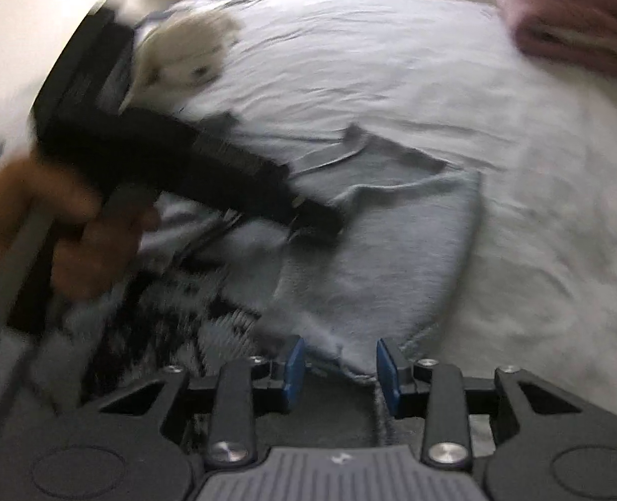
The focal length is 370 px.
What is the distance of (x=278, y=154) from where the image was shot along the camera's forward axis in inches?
13.48

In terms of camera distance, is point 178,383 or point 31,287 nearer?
point 178,383

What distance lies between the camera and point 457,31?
68.5 cm

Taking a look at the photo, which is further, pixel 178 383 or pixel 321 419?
pixel 321 419

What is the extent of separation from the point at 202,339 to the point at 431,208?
0.599ft

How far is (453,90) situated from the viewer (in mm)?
432

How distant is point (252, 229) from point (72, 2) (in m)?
2.000

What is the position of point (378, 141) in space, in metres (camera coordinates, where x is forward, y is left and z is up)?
(0.329, -0.063, 0.100)

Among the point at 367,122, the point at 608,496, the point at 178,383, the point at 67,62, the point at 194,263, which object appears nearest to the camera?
the point at 608,496

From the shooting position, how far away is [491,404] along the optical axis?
0.080m

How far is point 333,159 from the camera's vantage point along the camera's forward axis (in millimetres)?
320

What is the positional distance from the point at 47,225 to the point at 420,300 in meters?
0.215

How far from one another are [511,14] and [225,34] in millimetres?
585

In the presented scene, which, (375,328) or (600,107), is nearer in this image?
(375,328)

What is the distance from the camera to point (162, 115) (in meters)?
0.154

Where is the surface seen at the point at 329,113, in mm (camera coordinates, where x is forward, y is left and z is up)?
(404, -22, 156)

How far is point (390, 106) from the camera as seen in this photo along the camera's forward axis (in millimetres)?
404

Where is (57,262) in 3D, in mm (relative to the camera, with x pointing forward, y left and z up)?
(166, 134, -6)

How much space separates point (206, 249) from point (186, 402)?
178 mm

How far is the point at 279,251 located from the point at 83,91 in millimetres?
154

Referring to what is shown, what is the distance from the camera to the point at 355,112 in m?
0.399

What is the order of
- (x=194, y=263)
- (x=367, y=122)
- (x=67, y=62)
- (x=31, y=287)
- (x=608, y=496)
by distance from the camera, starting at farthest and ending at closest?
(x=367, y=122) → (x=194, y=263) → (x=31, y=287) → (x=67, y=62) → (x=608, y=496)

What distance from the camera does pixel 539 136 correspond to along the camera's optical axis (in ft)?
1.109
